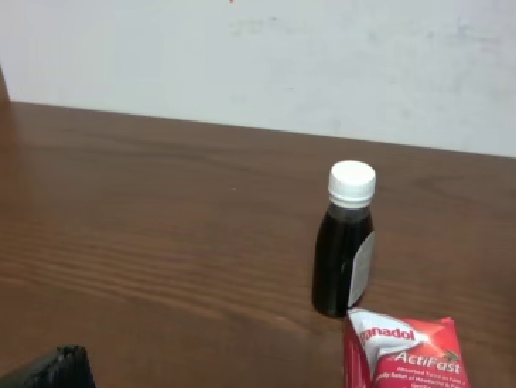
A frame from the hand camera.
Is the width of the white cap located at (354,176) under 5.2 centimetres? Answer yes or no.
yes

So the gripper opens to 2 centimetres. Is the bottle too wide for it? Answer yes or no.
yes

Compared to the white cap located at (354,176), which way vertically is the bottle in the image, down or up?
down

